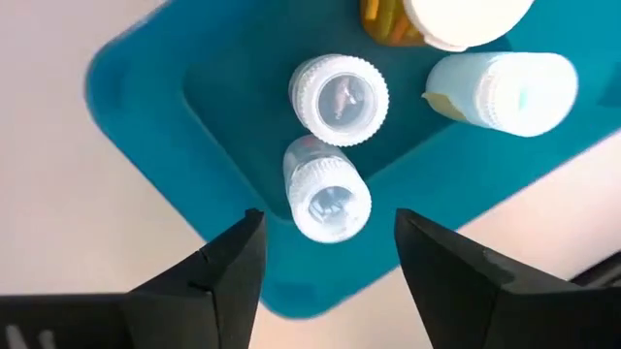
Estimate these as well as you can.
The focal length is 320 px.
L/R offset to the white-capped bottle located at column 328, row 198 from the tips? 3 mm left, more or less.
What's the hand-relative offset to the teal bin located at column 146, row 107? 75 mm left, 36 mm up and 32 mm forward to get there.
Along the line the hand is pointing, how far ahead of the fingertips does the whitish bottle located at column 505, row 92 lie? 26 mm from the fingertips.
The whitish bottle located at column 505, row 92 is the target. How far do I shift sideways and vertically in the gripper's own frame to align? In the gripper's frame, pointing the fingers straight at the whitish bottle located at column 505, row 92 calls for a shift of 63 mm right and 42 mm up.
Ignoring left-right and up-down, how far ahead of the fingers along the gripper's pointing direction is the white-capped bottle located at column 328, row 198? 16 mm more.
